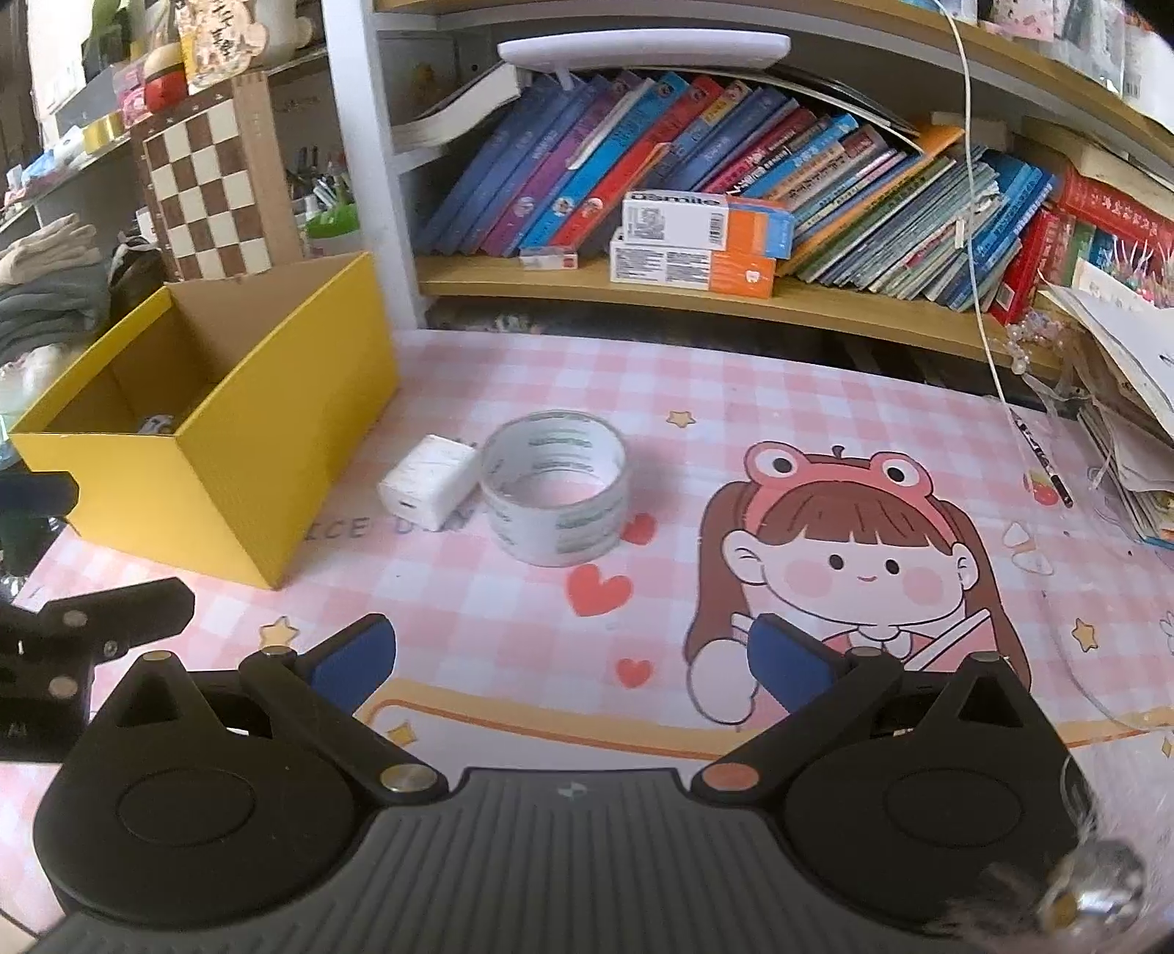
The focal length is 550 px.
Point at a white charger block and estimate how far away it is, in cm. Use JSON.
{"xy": [428, 482], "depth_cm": 30.6}
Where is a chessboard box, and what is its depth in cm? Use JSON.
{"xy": [205, 183], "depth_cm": 32.6}
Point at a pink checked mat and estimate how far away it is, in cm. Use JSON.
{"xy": [734, 412], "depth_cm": 38.7}
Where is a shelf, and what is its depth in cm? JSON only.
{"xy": [662, 294], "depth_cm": 45.1}
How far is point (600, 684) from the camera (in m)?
0.24
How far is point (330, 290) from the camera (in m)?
0.31
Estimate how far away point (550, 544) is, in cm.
28.0
